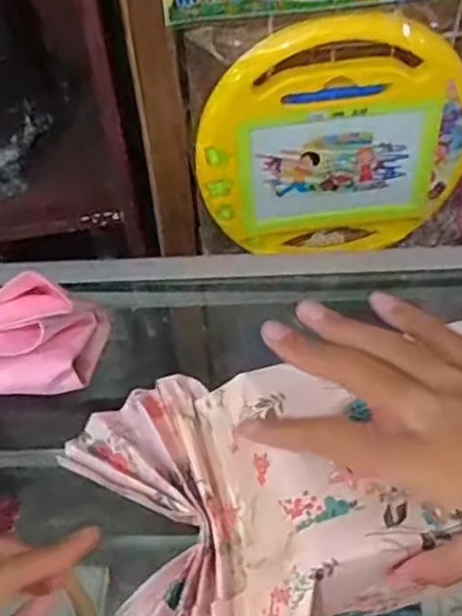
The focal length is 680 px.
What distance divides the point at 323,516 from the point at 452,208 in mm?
587

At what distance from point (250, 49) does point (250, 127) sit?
0.071 m

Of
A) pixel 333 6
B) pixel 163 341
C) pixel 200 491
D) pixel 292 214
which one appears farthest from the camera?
pixel 163 341

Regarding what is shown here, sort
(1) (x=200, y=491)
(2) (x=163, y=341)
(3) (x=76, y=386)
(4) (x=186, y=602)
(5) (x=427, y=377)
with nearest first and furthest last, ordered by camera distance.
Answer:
(5) (x=427, y=377)
(4) (x=186, y=602)
(1) (x=200, y=491)
(3) (x=76, y=386)
(2) (x=163, y=341)

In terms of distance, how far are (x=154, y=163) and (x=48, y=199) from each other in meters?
0.154

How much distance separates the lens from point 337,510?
11.53 inches

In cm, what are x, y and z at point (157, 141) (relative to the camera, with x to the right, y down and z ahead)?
(-7.8, -17.3, 73.8)

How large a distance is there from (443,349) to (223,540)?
0.157 meters

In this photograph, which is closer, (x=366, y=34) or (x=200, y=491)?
(x=200, y=491)

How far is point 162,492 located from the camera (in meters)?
0.364

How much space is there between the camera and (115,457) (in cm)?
39.0

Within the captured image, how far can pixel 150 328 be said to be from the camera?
3.243ft

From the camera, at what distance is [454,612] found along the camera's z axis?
555 millimetres

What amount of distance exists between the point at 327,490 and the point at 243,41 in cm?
48.6

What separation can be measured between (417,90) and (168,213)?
0.294 m

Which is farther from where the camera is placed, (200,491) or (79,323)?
(79,323)

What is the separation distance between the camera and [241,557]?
0.339 metres

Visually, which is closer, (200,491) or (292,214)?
(200,491)

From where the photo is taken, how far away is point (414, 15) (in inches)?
25.65

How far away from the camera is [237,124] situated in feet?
2.305

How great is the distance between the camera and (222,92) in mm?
683

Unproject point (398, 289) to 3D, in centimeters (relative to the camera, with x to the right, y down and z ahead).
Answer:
(14.5, -1.5, 60.1)

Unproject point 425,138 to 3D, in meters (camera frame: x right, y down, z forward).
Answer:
(0.197, -0.170, 0.726)
